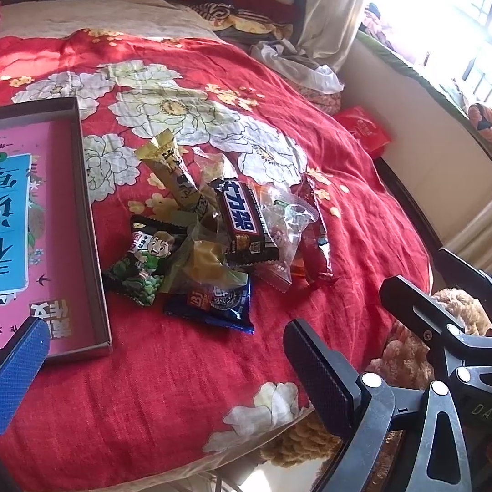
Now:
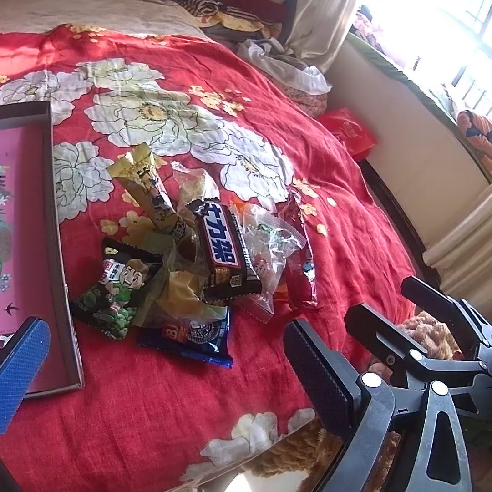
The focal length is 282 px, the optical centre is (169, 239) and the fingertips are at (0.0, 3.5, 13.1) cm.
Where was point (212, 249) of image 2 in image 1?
[232, 218]
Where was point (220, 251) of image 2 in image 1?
[240, 220]
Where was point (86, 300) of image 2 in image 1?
[116, 269]
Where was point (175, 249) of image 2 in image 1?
[198, 224]
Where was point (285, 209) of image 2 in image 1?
[299, 189]
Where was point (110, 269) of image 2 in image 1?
[139, 240]
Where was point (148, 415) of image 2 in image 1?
[173, 380]
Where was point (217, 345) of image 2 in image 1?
[239, 312]
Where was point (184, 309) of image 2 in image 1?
[208, 274]
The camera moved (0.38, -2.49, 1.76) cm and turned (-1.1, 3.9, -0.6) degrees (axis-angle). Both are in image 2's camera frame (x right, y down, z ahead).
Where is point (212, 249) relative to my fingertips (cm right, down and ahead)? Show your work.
In image 1: (232, 218)
Lens distortion: small
With the camera's turn undone = (232, 218) rotated by (1.1, -3.9, 0.6) degrees = (212, 213)
Disparity in y = 213 - 249 = -36 px
Pixels from centre = 213 - 239 = -26 px
Depth = (focal length × move down - pixels from centre × move ahead) / disparity = (282 × (-2.49) - (-26) × 1.76) / (-36) = (-702.18 - (-45.76)) / (-36) = -656.42 / (-36) = 18.2 cm
Right of the camera = (x - centre x) × depth / focal length = (212 - 169) × 18.2 / 282 = 2.8 cm
Down from the camera = (y - centre y) × depth / focal length = (249 - 239) × 18.2 / 282 = 0.6 cm
Offset = (right, down, depth) - fingertips = (2.8, 0.6, 18.2) - (0.0, 3.5, 13.1) = (2.8, -2.9, 5.1) cm
Would closing now pinch that exact spot? no
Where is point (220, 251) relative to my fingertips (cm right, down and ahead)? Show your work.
In image 1: (240, 220)
Lens distortion: small
With the camera's turn undone = (240, 220) rotated by (1.1, -3.9, 0.6) degrees = (220, 216)
Disparity in y = 216 - 251 = -35 px
Pixels from centre = 216 - 239 = -23 px
Depth = (focal length × move down - pixels from centre × move ahead) / disparity = (282 × (-2.49) - (-23) × 1.76) / (-35) = (-702.18 - (-40.48)) / (-35) = -661.7 / (-35) = 18.9 cm
Right of the camera = (x - centre x) × depth / focal length = (220 - 169) × 18.9 / 282 = 3.4 cm
Down from the camera = (y - centre y) × depth / focal length = (251 - 239) × 18.9 / 282 = 0.8 cm
Offset = (right, down, depth) - fingertips = (3.4, 0.8, 18.9) - (0.0, 3.5, 13.1) = (3.4, -2.7, 5.8) cm
Would closing now pinch that exact spot? no
